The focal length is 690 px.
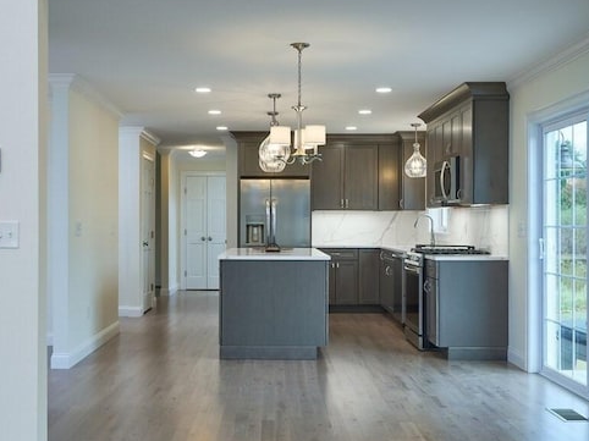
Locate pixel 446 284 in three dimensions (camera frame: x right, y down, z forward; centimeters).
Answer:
(132, 55, 594)

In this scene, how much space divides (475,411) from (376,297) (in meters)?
4.79

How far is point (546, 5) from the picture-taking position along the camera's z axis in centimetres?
375

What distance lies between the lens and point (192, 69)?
5461mm

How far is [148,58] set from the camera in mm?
5125

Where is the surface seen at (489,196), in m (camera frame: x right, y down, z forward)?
(1.69, -0.21, 5.90)

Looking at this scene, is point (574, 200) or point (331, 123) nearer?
point (574, 200)

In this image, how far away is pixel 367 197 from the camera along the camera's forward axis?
9.42 meters

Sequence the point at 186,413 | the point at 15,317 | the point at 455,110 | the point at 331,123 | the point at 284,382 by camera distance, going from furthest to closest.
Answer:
the point at 331,123, the point at 455,110, the point at 284,382, the point at 186,413, the point at 15,317

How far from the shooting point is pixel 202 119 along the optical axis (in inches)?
317

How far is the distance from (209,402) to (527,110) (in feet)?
11.0

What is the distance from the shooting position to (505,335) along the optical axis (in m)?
5.93

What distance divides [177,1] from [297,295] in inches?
115

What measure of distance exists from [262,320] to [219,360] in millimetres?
498

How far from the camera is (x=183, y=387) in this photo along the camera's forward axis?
498cm

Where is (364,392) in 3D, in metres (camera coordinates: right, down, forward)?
(0.49, 1.21, 4.82)

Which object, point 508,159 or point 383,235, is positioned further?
point 383,235

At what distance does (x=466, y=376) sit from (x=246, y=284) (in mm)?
1995

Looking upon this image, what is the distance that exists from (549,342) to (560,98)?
6.26 feet

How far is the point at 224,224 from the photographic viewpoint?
41.0 feet

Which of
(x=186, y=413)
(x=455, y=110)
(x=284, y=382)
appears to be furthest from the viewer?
(x=455, y=110)

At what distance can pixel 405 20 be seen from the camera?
4081 millimetres
